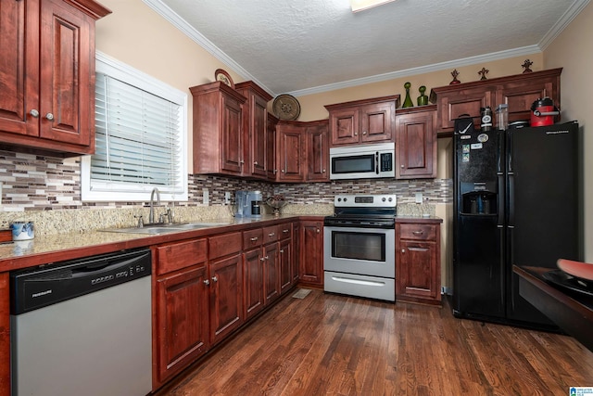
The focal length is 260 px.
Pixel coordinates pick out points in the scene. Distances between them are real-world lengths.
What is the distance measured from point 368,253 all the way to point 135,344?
2.33 m

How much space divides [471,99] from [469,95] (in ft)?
0.15

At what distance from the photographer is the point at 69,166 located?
163 cm

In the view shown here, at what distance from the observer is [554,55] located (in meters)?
2.62

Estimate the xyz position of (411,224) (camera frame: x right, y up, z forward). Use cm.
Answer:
(126, -29, 285)

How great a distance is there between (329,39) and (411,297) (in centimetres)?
287

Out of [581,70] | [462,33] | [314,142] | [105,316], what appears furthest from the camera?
[314,142]

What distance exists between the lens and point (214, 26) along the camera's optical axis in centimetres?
249

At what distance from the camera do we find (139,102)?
2.11 meters

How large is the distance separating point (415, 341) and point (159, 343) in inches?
73.4

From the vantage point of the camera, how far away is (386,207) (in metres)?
3.32

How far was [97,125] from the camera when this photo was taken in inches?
72.4

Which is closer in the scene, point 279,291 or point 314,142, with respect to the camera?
point 279,291

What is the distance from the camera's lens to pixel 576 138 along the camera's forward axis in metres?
2.14

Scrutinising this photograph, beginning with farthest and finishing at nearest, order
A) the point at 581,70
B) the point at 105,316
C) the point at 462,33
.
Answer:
the point at 462,33 > the point at 581,70 > the point at 105,316

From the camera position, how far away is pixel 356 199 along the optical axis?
11.4 ft

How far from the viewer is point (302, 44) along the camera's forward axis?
2.79 m

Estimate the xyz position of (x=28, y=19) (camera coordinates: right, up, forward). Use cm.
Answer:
(-122, 81, 119)

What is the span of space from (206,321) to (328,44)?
285cm

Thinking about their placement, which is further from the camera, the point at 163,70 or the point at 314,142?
the point at 314,142

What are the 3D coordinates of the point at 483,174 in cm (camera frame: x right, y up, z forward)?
(173, 22, 243)

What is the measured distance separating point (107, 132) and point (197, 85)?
103cm

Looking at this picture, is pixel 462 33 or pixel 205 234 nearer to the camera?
pixel 205 234
